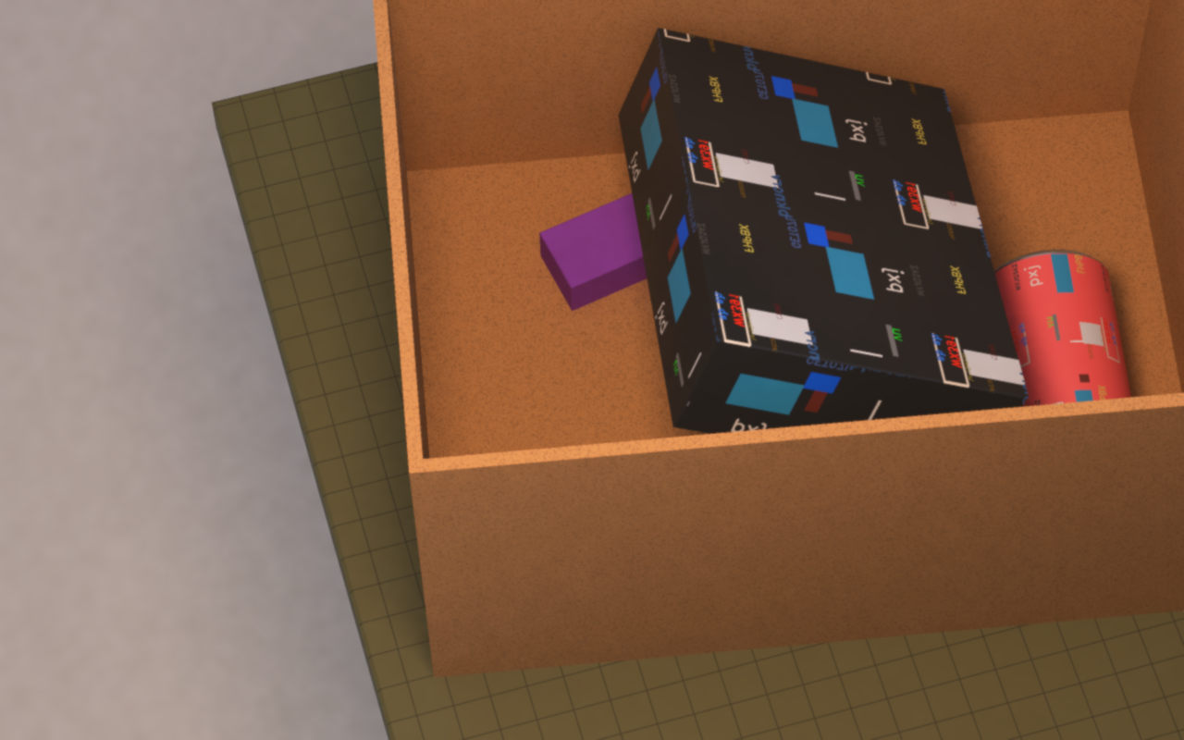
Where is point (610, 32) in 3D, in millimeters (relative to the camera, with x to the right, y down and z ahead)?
(9, -171, 1915)

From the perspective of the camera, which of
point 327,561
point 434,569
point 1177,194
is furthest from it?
point 327,561

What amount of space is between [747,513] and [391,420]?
26.6cm

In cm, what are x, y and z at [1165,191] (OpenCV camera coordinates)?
(29.4, -9.2, 193.9)

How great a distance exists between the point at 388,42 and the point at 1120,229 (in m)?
0.431

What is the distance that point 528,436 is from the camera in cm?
193.4

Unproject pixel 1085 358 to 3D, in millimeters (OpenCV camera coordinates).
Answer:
(245, -6, 1878)

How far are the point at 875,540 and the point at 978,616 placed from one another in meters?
0.111

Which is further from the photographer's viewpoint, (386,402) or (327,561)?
(327,561)

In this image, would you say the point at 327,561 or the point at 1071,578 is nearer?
the point at 1071,578

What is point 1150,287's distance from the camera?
197.2 cm

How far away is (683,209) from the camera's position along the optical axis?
1.804m

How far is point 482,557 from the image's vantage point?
1.761m

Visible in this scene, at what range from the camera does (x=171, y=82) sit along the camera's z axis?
2992 millimetres

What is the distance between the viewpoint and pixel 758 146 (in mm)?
1846

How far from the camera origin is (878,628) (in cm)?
187.0

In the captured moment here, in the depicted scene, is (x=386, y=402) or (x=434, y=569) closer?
(x=434, y=569)

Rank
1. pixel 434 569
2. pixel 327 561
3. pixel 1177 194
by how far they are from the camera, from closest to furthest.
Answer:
pixel 434 569 → pixel 1177 194 → pixel 327 561

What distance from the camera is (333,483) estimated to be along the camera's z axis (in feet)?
6.319

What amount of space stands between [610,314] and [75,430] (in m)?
0.963

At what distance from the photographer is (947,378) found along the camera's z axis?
176.5cm

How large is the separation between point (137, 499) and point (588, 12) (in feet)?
3.329

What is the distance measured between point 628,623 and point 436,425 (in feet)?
0.553
